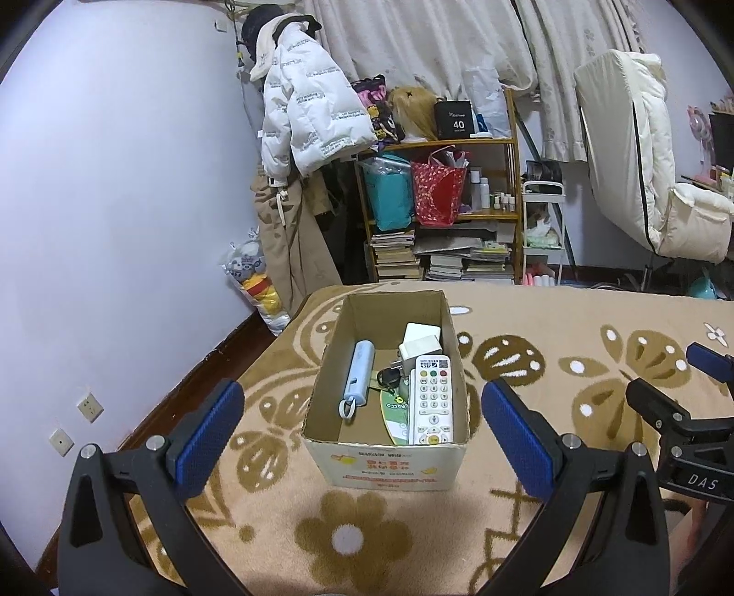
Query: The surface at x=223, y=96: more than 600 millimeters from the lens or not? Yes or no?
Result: yes
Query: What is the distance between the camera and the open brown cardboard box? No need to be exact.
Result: Depth: 202 millimeters.
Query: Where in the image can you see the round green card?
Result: x=396, y=415
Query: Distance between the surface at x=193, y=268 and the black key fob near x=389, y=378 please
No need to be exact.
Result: Looks like 1034 millimeters.
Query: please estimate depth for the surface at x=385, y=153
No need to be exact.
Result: I'd estimate 1047 millimeters.
